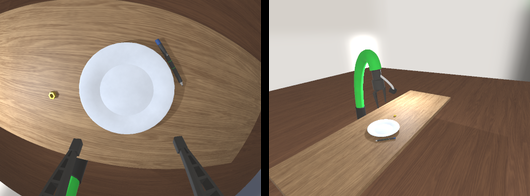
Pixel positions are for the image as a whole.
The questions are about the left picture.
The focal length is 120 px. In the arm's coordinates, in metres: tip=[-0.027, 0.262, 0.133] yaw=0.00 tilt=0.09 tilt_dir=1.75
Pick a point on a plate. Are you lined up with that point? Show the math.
Plate: pixel (126, 88)
Going straight down, the gripper lands at: (128, 89)
Offset right in the picture ≈ -0.003 m
Offset up in the picture ≈ 0.001 m
Picture right, in the arm's axes = (cos(yaw), sin(yaw)) = (cos(0.00), sin(0.00)) = (1.000, 0.000)
Picture up, in the arm's axes = (-sin(yaw), cos(yaw)) = (0.000, 1.000)
Move = offset right * picture right + offset up * picture up = -0.003 * (1.000, 0.000) + 0.001 * (0.000, 1.000) = (-0.003, 0.001) m
Target = tip + move = (-0.027, 0.262) + (-0.003, 0.001) = (-0.030, 0.263) m
Distance to move = sqrt((-0.003)^2 + 0.001^2) = 0.003 m
Lined up (within 0.02 m)? 0.003 < 0.02, so yes
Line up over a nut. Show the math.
Nut: pixel (53, 94)
Going straight down, the gripper lands at: (128, 89)
Offset right in the picture ≈ -0.204 m
Offset up in the picture ≈ -0.006 m
Picture right, in the arm's axes = (cos(yaw), sin(yaw)) = (cos(0.00), sin(0.00)) = (1.000, 0.000)
Picture up, in the arm's axes = (-sin(yaw), cos(yaw)) = (0.000, 1.000)
Move = offset right * picture right + offset up * picture up = -0.204 * (1.000, 0.000) + (-0.006) * (0.000, 1.000) = (-0.204, -0.006) m
Target = tip + move = (-0.027, 0.262) + (-0.204, -0.006) = (-0.231, 0.256) m
Distance to move = sqrt((-0.204)^2 + (-0.006)^2) = 0.204 m
Lined up to begin with (within 0.02 m)? 0.204 >= 0.02, so no
